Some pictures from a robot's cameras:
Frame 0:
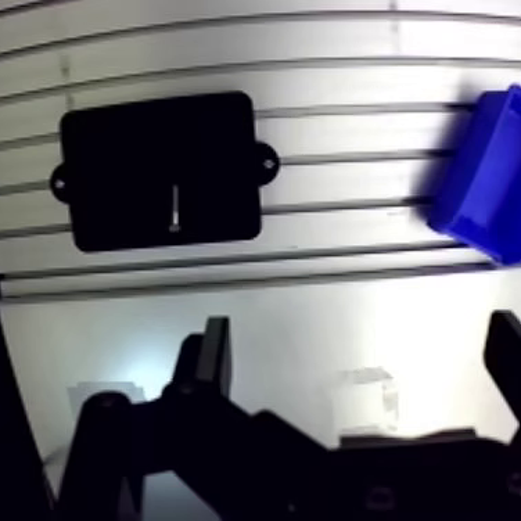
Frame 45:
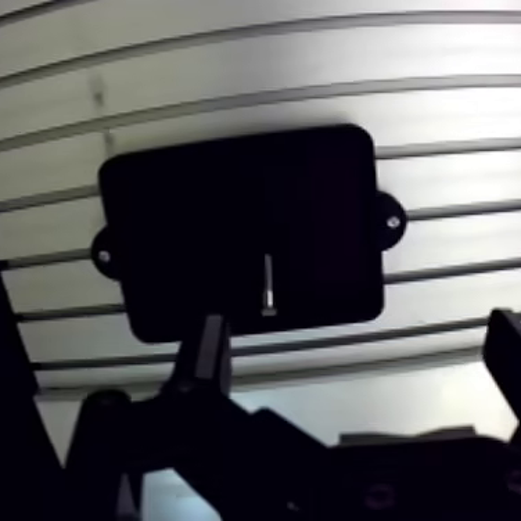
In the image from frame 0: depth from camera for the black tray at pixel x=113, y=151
20.4 inches
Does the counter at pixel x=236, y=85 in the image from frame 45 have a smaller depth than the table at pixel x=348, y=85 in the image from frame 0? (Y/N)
Y
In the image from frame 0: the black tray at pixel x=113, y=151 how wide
5.9 inches
